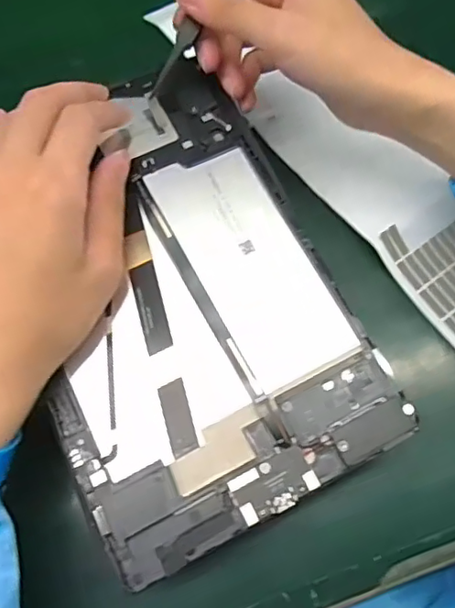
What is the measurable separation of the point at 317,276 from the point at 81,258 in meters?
0.118

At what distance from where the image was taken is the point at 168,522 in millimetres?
247

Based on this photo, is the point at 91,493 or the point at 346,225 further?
the point at 346,225

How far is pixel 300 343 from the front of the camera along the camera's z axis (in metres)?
0.274

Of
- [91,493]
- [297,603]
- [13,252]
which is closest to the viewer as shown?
[13,252]

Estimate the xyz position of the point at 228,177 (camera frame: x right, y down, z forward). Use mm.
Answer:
(1, -69, 302)

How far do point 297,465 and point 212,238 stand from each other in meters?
0.120

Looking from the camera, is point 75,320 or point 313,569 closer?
point 75,320

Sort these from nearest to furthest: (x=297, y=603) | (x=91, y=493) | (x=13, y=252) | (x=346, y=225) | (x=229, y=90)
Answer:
(x=13, y=252)
(x=91, y=493)
(x=297, y=603)
(x=229, y=90)
(x=346, y=225)

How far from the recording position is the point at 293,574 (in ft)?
0.939

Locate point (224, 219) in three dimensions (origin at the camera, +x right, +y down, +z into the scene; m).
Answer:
(-0.001, -0.045, 0.294)

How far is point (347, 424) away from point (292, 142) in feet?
0.633

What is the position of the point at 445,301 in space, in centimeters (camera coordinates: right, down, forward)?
(13.3, -0.2, 33.7)

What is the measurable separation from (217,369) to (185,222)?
0.079 metres

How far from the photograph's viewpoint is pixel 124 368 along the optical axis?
0.878 ft

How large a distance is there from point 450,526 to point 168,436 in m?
0.157

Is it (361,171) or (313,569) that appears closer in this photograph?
(313,569)

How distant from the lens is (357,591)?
0.284 metres

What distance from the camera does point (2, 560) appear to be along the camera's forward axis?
9.11 inches

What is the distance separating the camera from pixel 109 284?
0.258 meters

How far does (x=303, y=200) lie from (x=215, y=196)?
0.271ft

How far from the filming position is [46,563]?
283 millimetres

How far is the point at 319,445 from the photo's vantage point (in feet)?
0.838
